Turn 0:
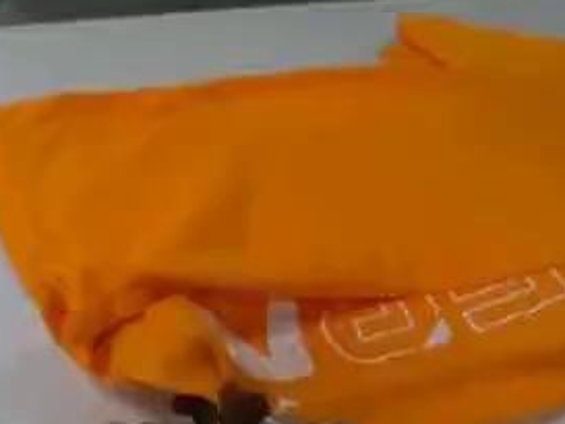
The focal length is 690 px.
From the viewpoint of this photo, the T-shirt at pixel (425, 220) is 348 millimeters away.
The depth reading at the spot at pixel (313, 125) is 423 millimeters.
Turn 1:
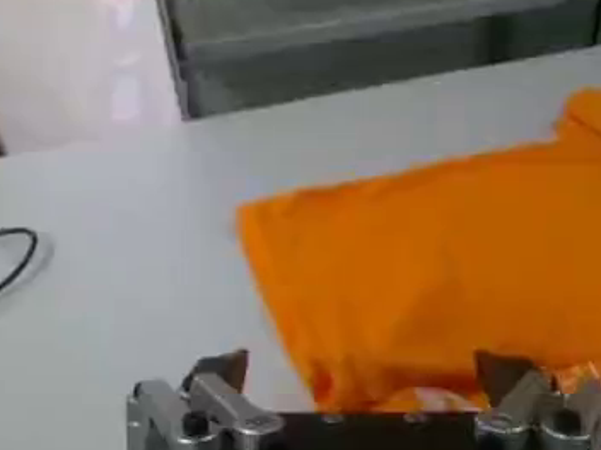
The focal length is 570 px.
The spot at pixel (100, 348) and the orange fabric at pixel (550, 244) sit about 306 millimeters from each other.
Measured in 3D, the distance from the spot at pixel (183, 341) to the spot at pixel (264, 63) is 1287 millimeters.
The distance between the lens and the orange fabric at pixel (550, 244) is 382 millimeters.
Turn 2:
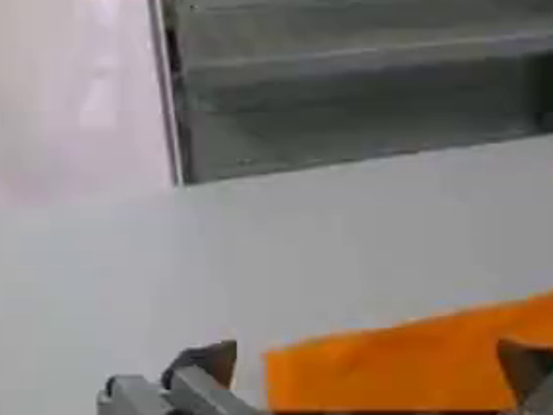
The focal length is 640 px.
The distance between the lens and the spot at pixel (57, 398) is 336 millimeters.
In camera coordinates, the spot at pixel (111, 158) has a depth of 1689 millimeters.
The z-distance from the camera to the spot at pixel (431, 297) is 388 millimeters.
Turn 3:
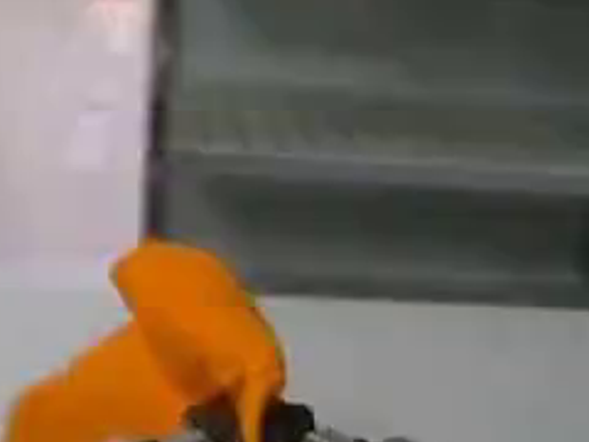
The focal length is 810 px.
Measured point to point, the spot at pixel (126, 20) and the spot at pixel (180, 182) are 372 millimeters apart.
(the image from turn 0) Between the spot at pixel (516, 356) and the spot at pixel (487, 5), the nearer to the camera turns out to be the spot at pixel (516, 356).
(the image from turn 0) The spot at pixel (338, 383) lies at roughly 235 millimeters from the camera.
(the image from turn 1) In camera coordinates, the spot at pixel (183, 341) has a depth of 352 millimeters.
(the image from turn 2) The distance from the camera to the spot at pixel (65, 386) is 344 millimeters.
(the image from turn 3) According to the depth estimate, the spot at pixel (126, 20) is 1653 millimeters from the camera.
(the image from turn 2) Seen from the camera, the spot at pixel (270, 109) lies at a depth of 1467 millimeters.
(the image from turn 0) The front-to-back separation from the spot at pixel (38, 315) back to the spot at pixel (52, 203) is 53 millimeters.
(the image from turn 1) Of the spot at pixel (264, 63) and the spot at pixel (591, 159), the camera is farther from the spot at pixel (264, 63).
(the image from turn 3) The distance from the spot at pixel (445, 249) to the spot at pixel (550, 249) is 222 millimeters.
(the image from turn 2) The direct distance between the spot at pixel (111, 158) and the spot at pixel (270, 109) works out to 476 millimeters.
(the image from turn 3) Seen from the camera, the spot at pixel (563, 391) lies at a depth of 605 millimeters.
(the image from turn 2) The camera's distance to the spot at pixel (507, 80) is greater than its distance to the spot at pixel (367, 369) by 1222 millimeters.
